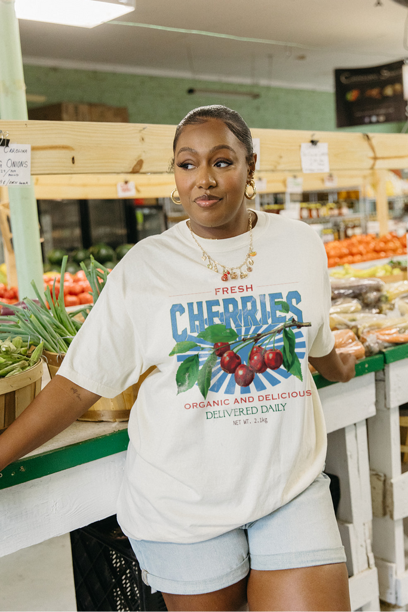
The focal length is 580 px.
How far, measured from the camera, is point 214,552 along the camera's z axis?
56.1 inches

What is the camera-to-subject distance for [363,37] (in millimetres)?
8164

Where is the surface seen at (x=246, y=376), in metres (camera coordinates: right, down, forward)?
(0.10, 0.17, 1.40)

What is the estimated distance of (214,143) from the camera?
56.1 inches

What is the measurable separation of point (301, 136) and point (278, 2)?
4.28 meters

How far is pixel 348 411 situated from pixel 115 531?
0.97 metres

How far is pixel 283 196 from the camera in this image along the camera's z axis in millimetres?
8117

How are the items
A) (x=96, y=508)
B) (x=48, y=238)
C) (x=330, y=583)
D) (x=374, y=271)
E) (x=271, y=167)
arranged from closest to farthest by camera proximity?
(x=330, y=583)
(x=96, y=508)
(x=271, y=167)
(x=374, y=271)
(x=48, y=238)

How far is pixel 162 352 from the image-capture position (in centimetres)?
141

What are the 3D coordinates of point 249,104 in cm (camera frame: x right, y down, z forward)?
(77, -342, 984)

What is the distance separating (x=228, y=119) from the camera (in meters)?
1.46

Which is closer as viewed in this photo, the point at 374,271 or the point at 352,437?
the point at 352,437

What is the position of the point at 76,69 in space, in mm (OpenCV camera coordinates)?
(-1723, -3207, 7855)

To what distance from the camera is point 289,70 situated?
31.4 feet

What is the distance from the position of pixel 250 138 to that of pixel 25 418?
0.92 m

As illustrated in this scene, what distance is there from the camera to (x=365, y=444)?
234 centimetres

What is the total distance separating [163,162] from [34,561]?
5.36 ft

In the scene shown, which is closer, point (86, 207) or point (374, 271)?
point (374, 271)

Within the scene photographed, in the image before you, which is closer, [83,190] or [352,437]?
[352,437]

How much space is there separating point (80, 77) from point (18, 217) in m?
5.86

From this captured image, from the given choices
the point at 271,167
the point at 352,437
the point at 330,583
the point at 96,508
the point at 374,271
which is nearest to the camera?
the point at 330,583

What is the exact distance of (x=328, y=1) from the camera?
21.2ft

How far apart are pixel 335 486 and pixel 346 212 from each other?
20.3 feet
